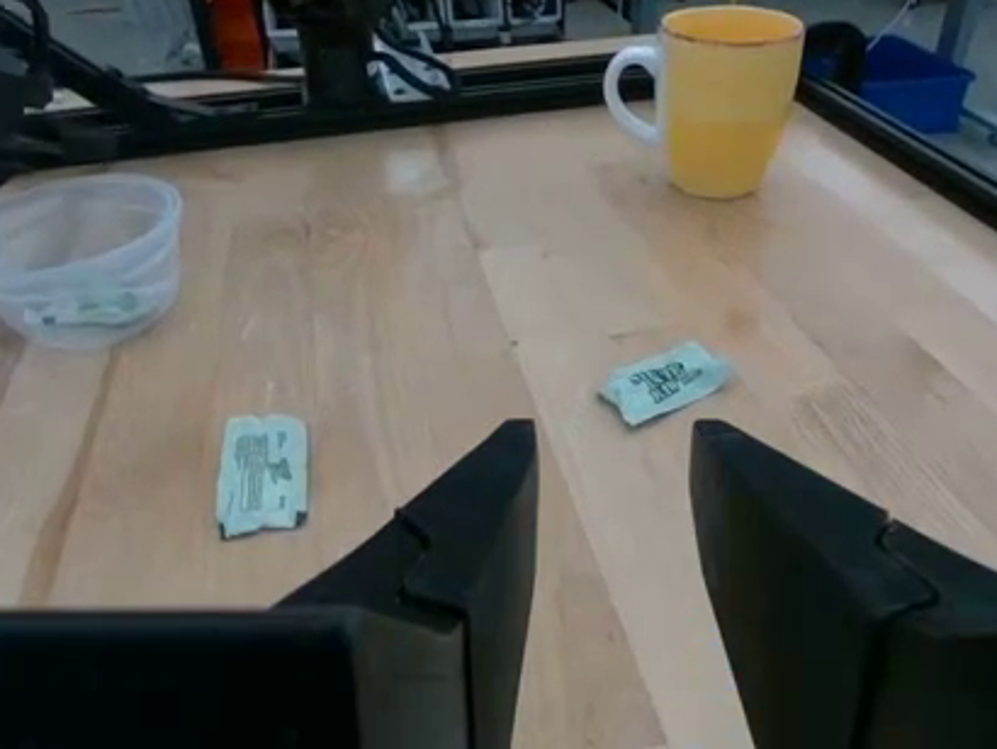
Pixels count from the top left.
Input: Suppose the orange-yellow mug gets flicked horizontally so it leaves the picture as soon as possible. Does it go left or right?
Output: right
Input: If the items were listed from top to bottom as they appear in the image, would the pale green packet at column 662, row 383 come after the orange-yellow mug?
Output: yes
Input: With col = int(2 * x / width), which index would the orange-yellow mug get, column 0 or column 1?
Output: column 1
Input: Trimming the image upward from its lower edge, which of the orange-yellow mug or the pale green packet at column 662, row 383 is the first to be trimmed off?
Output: the pale green packet
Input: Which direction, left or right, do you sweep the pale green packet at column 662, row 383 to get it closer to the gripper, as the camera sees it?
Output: left
